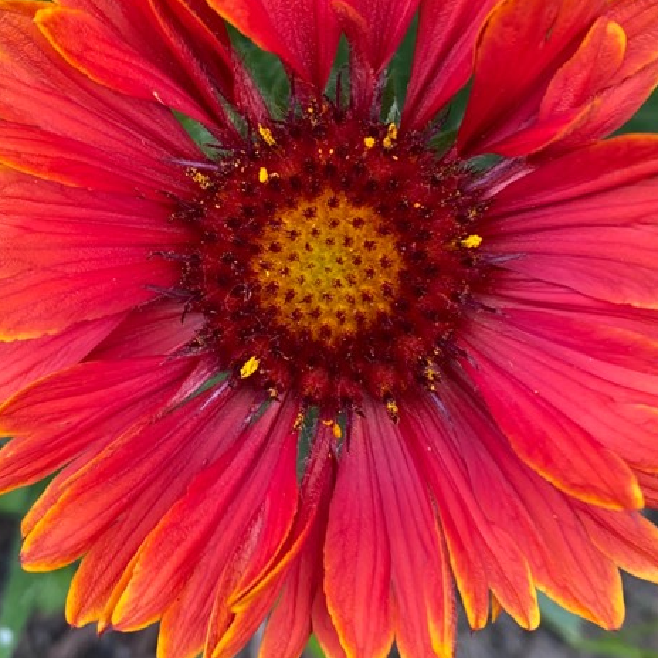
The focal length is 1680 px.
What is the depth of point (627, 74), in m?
0.142
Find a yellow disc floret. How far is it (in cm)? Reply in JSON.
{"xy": [326, 265], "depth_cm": 16.8}
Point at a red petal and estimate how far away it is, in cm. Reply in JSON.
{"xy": [638, 264], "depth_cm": 14.6}
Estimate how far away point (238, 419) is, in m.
0.172
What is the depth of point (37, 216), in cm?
15.2
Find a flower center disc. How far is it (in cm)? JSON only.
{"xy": [332, 260], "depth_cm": 16.8}
